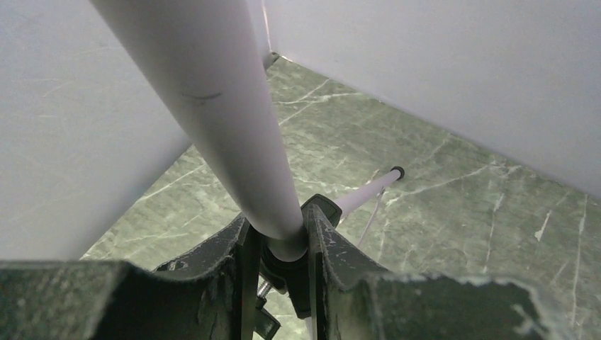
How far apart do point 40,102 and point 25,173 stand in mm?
88

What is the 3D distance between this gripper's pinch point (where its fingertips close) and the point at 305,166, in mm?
329

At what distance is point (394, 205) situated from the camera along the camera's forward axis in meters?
0.43

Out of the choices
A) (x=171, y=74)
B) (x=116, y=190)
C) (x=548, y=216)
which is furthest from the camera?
(x=116, y=190)

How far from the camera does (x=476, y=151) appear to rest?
0.46 meters

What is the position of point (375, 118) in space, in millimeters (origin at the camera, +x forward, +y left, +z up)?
(508, -127, 89)

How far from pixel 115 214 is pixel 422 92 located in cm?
50.9

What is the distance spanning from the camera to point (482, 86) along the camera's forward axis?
400 millimetres

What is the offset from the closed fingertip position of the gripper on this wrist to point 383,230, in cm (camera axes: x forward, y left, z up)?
(26.9, -12.1, -6.3)

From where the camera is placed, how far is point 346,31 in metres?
0.47

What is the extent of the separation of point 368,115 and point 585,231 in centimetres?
33.1

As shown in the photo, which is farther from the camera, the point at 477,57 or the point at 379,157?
the point at 379,157

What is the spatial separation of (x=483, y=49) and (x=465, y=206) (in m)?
0.20

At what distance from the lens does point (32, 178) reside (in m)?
0.36

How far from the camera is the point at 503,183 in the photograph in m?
0.43

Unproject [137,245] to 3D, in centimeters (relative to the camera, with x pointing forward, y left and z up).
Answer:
(44.1, 23.5, -10.7)

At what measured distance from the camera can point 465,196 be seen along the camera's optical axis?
1.411 ft

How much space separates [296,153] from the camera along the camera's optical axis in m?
0.49

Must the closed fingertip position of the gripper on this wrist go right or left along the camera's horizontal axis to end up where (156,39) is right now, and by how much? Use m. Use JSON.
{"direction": "left", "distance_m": 0.016}

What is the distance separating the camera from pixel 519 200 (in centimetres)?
42.0

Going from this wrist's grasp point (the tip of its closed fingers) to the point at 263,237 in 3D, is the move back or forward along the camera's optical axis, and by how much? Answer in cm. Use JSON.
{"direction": "back", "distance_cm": 5.3}

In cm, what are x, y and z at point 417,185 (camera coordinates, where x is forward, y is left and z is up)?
(44.5, -17.2, -2.0)

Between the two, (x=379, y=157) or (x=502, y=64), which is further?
(x=379, y=157)

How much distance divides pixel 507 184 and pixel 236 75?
0.49m

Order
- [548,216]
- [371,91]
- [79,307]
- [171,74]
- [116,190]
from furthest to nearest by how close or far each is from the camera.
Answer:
[371,91]
[116,190]
[548,216]
[171,74]
[79,307]

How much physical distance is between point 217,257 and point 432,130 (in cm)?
47.6
